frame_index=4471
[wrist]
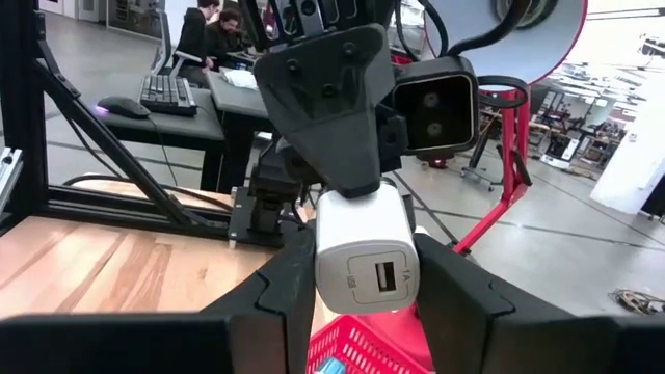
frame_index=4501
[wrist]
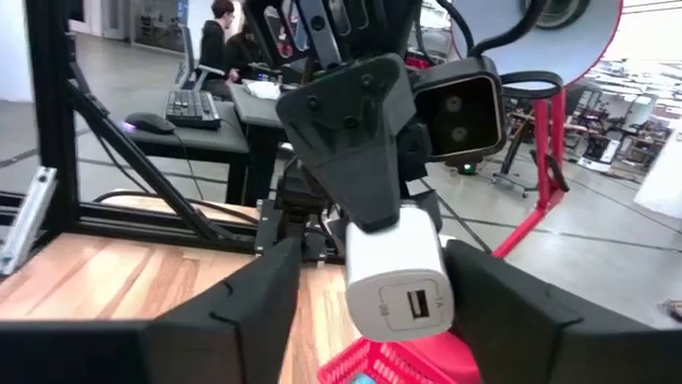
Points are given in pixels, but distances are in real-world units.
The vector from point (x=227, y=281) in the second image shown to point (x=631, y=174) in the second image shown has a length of 6.8 metres.
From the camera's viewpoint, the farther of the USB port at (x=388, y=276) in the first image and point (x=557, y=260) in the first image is point (x=557, y=260) in the first image.
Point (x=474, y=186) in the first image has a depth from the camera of 4.6 metres.
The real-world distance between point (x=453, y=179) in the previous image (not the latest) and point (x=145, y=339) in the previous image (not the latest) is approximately 5.0 metres.
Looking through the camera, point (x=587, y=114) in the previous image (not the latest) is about 5.0 metres away.
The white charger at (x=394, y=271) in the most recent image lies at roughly 0.1 metres from the camera.
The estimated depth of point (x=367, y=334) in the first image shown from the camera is 0.4 metres.
